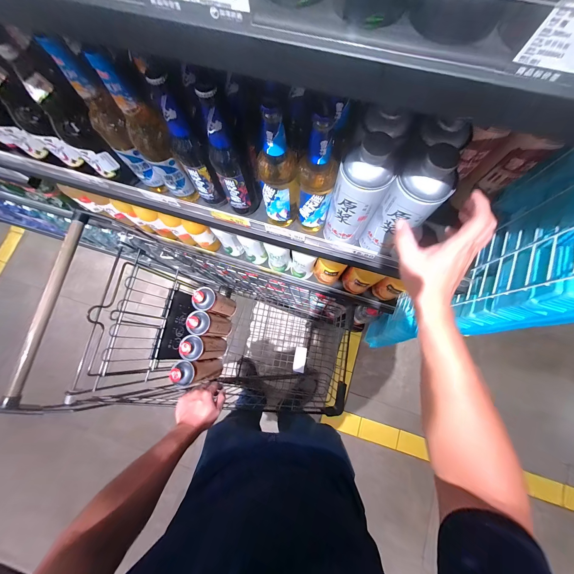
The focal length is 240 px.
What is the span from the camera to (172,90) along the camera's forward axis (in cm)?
33.6

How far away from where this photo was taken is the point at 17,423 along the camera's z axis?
1.111 m

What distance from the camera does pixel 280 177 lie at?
0.398m

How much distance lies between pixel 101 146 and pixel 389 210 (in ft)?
1.890

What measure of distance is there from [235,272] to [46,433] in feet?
3.627

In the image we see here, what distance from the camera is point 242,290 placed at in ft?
3.250

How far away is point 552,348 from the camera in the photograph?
4.704 feet

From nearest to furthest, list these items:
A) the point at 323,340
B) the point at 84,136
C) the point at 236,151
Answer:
the point at 236,151, the point at 84,136, the point at 323,340

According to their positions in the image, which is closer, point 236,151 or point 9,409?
point 236,151

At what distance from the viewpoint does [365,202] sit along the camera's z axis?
14.45 inches

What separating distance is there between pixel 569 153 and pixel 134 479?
0.850 metres

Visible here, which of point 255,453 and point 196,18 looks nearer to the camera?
point 196,18

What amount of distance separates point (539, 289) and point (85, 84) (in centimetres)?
73.8

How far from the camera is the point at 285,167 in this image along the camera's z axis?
386 millimetres

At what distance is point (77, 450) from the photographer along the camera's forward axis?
102.1cm

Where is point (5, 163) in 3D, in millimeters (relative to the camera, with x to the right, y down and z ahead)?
(-675, -297, 582)

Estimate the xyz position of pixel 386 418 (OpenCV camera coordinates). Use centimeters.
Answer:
(48.1, 63.4, 116.8)

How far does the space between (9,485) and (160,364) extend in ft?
2.909

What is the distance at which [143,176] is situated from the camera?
0.521 metres

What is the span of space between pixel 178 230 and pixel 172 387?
19.58 inches

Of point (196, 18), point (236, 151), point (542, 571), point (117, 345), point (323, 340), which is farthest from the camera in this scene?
point (323, 340)

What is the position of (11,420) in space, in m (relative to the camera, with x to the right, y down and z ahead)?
(-1.286, 0.620, 1.129)
